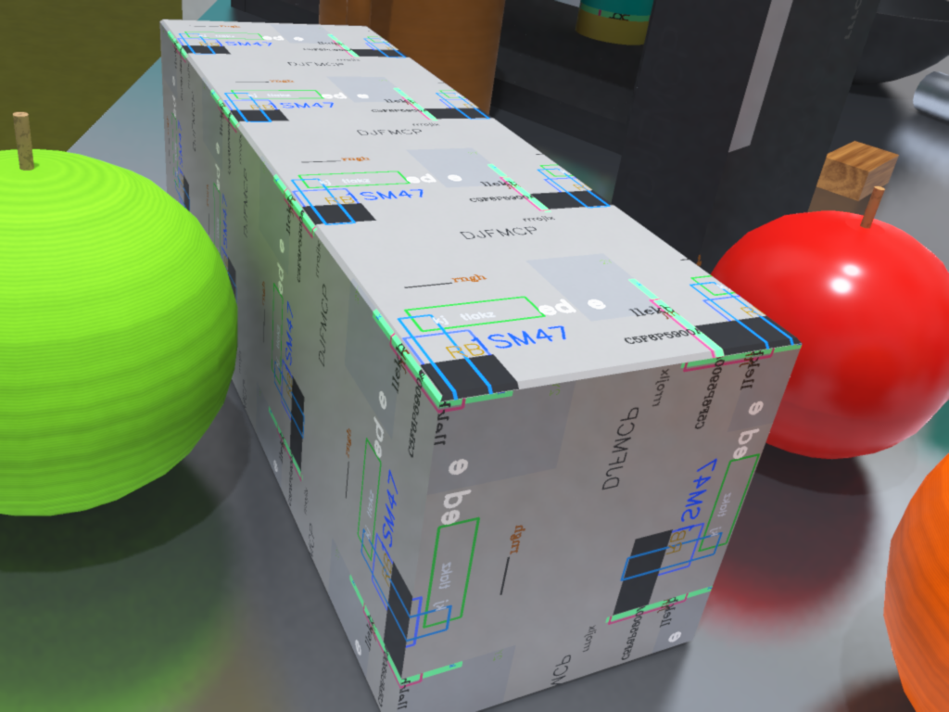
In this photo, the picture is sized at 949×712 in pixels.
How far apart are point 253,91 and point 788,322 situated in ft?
0.459

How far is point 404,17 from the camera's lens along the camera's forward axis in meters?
0.401

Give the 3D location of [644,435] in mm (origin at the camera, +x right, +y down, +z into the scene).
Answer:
(27, 12, 144)

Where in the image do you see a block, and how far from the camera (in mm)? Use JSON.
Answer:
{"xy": [856, 170], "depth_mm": 437}

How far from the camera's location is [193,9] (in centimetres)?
165.3

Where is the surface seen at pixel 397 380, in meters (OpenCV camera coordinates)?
(-0.011, 0.004, 0.135)

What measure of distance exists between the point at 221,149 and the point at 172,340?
6.9cm

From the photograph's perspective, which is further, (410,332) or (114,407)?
(114,407)

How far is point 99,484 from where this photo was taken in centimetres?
17.2

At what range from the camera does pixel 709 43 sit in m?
0.273

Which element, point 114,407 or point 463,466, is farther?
point 114,407

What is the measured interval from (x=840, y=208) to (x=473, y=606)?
0.346 metres

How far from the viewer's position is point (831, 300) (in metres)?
0.214

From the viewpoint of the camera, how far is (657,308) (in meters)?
0.152

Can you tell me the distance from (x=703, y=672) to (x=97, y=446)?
12.2cm

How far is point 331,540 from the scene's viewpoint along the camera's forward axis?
177 mm

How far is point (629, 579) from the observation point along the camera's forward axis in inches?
6.46

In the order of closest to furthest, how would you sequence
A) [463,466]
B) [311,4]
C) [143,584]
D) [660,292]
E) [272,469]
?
[463,466] < [660,292] < [143,584] < [272,469] < [311,4]
